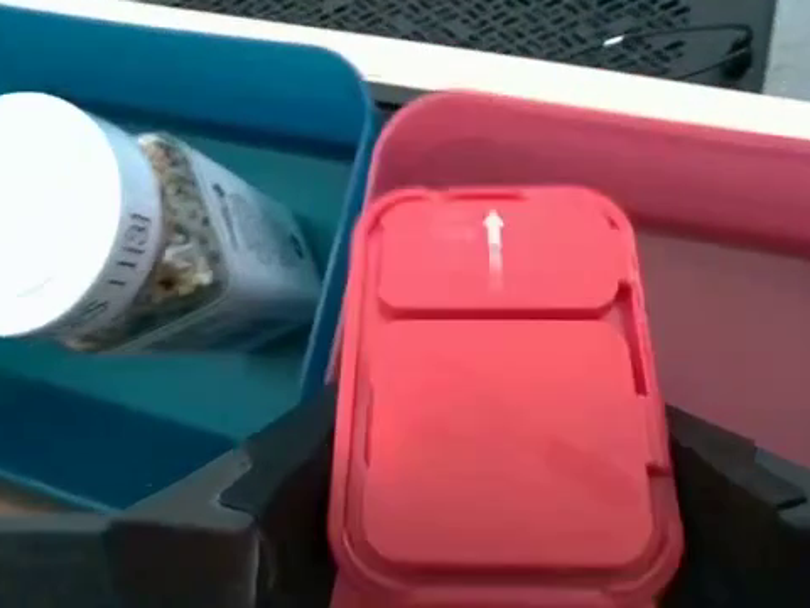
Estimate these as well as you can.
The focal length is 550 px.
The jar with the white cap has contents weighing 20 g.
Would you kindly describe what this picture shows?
A gripper holds a red plastic container with a lid near a pink bin, while a jar with a white cap lies in a blue bin beside it.
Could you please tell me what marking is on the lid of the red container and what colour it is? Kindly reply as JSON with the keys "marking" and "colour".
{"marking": "arrow", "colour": "white"}
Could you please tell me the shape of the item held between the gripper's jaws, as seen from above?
Rectangular with rounded corners
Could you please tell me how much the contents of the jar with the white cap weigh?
20 g
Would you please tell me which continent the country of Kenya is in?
Africa
